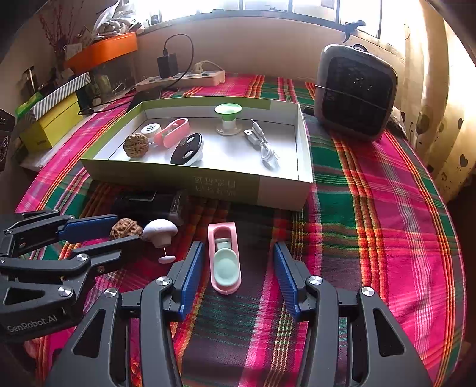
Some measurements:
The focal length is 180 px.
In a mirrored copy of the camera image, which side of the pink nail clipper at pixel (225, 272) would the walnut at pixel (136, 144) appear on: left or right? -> Right
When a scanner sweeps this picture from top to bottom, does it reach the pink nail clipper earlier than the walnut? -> No
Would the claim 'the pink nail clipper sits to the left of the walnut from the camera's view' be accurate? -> No
